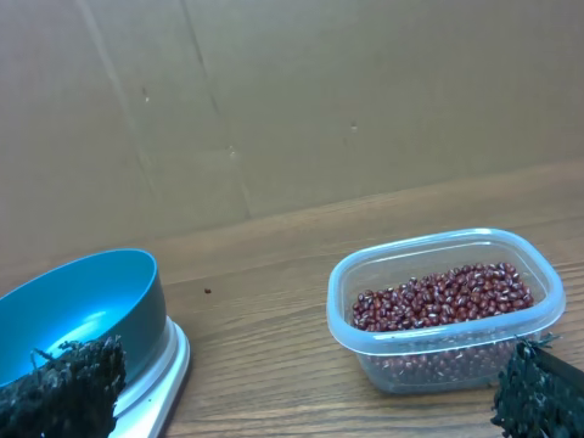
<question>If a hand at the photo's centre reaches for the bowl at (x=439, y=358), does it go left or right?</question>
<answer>right</answer>
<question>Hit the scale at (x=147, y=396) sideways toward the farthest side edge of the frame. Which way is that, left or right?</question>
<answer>right</answer>
